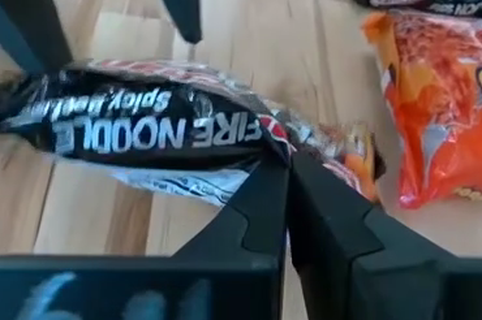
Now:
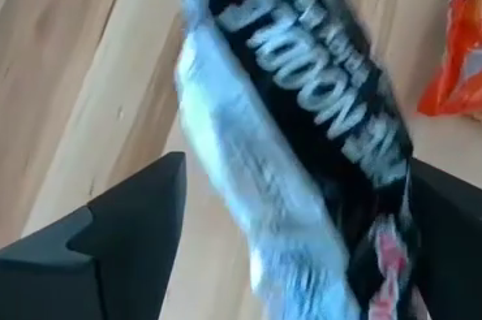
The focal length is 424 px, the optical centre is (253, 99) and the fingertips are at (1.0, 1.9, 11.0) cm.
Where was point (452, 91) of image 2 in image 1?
[424, 174]
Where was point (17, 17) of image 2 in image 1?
out of view
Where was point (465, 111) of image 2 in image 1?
[447, 190]
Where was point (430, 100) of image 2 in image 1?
[408, 191]
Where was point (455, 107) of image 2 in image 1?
[435, 189]
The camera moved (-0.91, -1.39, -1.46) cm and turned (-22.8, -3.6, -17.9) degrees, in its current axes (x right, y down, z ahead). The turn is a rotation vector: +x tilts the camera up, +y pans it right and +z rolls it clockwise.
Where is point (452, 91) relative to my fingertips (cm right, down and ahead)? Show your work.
Match in image 1: (424, 174)
Lens distortion: small
Without the rotation = (424, 174) rotated by (22.8, 3.6, 17.9) degrees = (447, 60)
Parallax in y = 60 - 91 = -31 px
Pixels from centre = 60 - 99 = -39 px
Depth = (focal length * move down - pixels from centre * move ahead) / parallax = (424 * (-1.39) - (-39) * (-1.46)) / (-31) = (-589.36 - 56.94) / (-31) = -646.3 / (-31) = 20.8 cm
Right of the camera = (x - centre x) * depth / focal length = (452 - 253) * 20.8 / 424 = 9.8 cm
Down from the camera = (y - centre y) * depth / focal length = (91 - 99) * 20.8 / 424 = -0.4 cm
Offset = (right, down, depth) - fingertips = (9.8, -0.4, 20.8) - (1.0, 1.9, 11.0) = (8.8, -2.3, 9.8) cm
Between the fingers? no
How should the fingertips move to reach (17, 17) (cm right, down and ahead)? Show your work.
Match in image 1: out of view, so can't triangulate
Estimated depth ≈ 18.4 cm
Right of the camera = (x - centre x) * depth / focal length = (17 - 253) * 18.4 / 424 = -10.2 cm
Down from the camera = (y - centre y) * depth / focal length = (17 - 99) * 18.4 / 424 = -3.6 cm
Offset = (right, down, depth) - fingertips = (-10.2, -3.6, 18.4) - (1.0, 1.9, 11.0) = (-11.2, -5.5, 7.4) cm
Between the fingers? no
